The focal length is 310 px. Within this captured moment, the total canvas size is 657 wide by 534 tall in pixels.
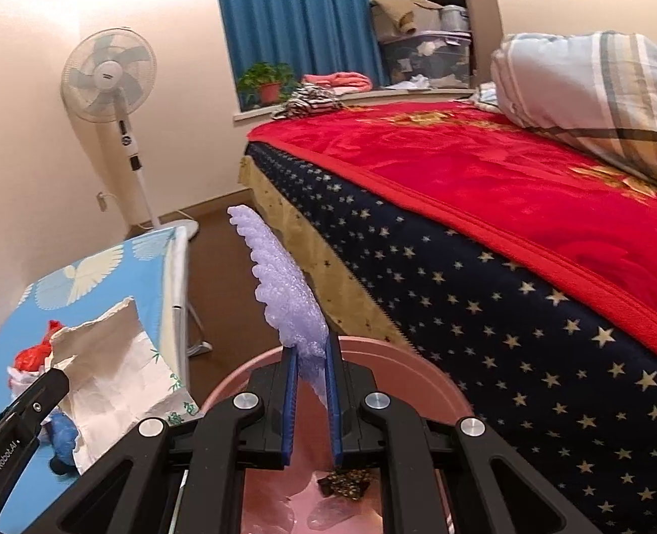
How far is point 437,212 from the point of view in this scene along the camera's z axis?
9.67 inches

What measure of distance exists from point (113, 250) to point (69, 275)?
128 mm

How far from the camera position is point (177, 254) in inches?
20.03

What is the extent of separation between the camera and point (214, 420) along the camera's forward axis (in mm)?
68

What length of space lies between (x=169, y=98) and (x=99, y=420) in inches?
63.60

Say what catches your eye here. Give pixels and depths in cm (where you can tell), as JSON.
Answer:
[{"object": "pink basin", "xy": [411, 370], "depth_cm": 29.4}, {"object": "bed", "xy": [511, 218], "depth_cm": 20.5}, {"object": "dark wrapper", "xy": [345, 483]}]

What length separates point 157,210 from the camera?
1486mm

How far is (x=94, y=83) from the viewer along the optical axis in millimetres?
815

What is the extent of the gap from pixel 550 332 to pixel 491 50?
2.67m

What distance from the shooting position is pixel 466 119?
663 mm

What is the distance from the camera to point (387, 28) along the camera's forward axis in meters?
1.84

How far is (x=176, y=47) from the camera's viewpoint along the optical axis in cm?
114.1

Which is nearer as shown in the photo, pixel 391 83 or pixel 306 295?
pixel 306 295

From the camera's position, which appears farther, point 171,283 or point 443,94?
point 443,94

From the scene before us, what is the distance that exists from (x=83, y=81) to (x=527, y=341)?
152.9 cm

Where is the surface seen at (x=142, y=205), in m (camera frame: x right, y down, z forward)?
(-1.011, -0.338, 1.444)

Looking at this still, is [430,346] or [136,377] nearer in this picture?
[136,377]

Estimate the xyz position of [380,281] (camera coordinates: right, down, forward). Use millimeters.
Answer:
(57, 16, 337)
